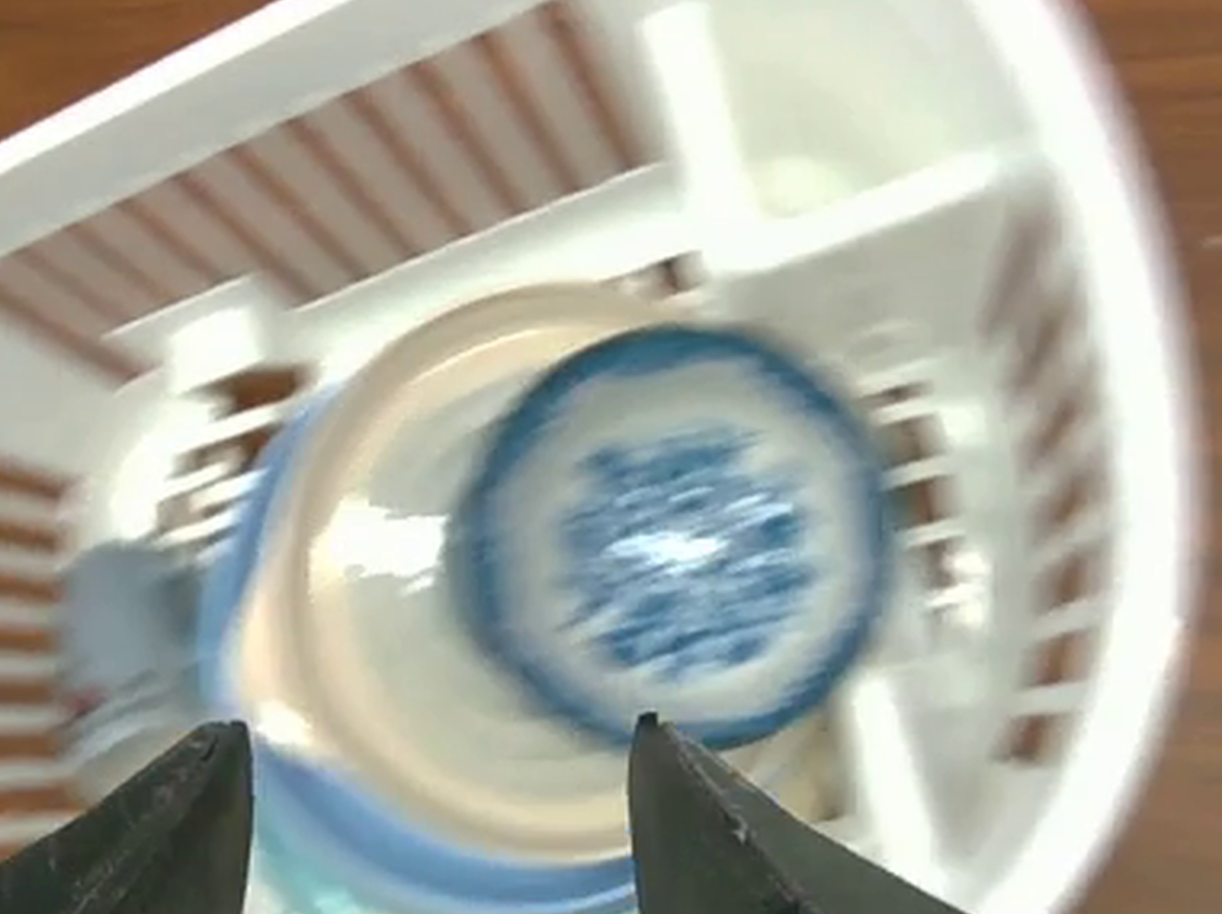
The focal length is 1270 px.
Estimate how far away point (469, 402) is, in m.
0.426
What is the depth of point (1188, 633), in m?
0.396
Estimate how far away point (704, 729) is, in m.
0.348
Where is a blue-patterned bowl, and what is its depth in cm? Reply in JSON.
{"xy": [665, 530], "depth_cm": 39.1}
